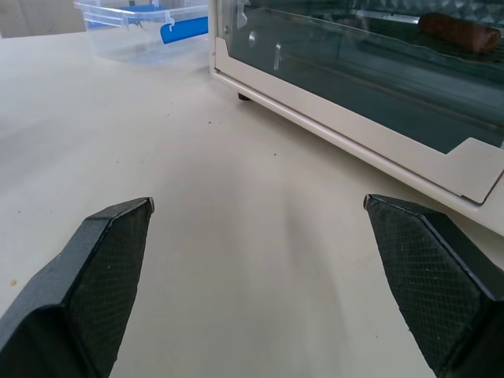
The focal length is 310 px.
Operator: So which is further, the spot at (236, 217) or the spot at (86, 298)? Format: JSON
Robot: {"estimate": "spot at (236, 217)"}
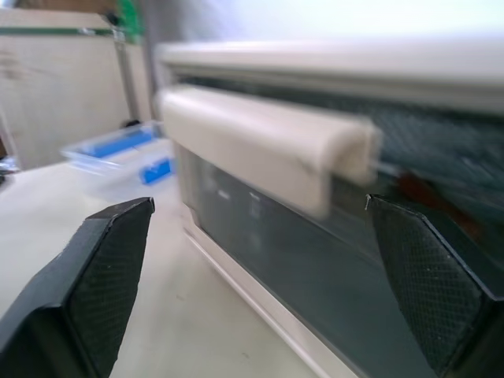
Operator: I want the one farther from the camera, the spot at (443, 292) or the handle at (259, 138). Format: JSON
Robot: {"estimate": "handle at (259, 138)"}
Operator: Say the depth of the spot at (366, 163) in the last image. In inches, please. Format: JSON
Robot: {"estimate_in": 4.1}
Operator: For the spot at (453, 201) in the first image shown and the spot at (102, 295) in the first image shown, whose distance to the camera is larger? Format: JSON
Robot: {"estimate": "spot at (453, 201) in the first image shown"}
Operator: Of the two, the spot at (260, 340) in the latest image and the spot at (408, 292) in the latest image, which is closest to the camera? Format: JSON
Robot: {"estimate": "spot at (408, 292) in the latest image"}
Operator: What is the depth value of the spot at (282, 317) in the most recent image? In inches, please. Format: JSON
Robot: {"estimate_in": 8.7}
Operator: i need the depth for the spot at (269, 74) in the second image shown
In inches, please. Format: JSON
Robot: {"estimate_in": 5.8}
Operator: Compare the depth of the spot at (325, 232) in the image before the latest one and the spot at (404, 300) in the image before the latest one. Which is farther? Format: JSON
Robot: {"estimate": "spot at (325, 232) in the image before the latest one"}
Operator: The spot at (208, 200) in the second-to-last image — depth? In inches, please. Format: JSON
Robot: {"estimate_in": 8.1}
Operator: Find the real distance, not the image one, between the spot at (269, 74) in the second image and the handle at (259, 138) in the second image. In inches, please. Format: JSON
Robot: {"estimate_in": 1.8}
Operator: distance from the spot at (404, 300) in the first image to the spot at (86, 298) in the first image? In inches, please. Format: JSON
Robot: {"estimate_in": 2.9}
